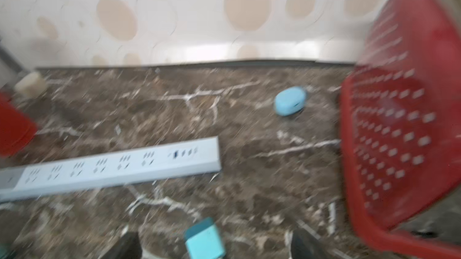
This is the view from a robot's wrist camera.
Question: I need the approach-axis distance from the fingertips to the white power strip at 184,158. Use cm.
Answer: 20.9 cm

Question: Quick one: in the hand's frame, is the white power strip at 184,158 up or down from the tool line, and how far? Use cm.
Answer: down by 10.4 cm

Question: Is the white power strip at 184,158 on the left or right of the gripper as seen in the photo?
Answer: left

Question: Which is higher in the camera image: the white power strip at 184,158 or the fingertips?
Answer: the white power strip at 184,158

